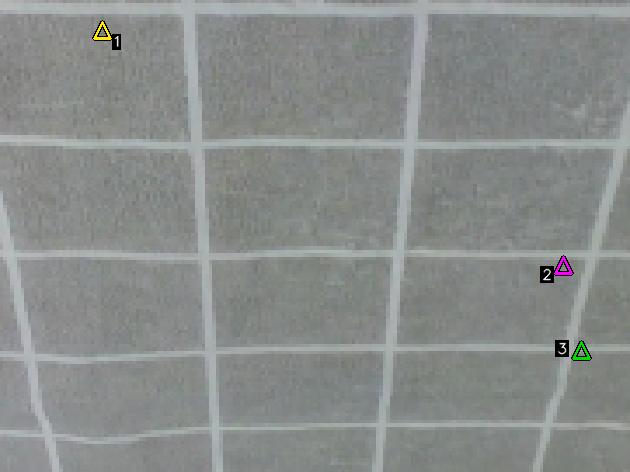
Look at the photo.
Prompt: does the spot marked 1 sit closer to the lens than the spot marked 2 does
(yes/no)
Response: yes

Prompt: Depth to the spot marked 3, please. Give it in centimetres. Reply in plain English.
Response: The spot marked 3 sits about 37.6 cm away.

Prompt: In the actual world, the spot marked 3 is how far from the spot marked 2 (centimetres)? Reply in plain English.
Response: 3.9 cm

